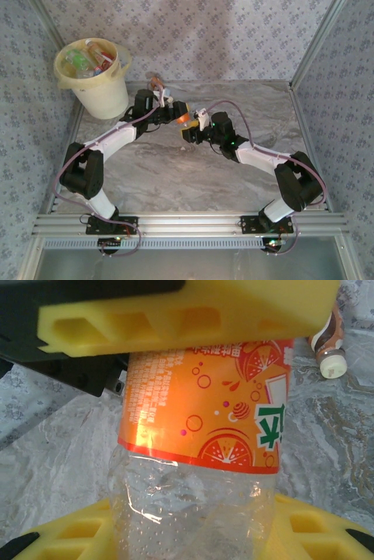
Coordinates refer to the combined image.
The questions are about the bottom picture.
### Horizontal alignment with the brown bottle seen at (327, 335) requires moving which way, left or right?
Right

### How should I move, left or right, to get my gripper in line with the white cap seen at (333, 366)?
Right

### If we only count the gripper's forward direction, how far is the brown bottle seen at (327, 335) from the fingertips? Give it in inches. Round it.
About 11 in

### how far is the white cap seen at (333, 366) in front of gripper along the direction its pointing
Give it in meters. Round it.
About 0.25 m

